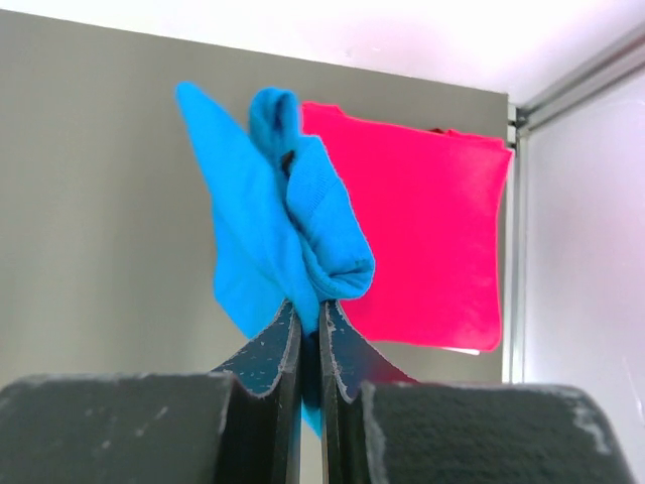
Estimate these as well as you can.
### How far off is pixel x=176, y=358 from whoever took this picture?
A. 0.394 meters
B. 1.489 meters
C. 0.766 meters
A

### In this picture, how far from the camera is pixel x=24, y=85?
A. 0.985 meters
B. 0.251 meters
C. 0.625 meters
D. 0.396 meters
D

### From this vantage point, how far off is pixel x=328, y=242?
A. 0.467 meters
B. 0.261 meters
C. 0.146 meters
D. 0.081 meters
C

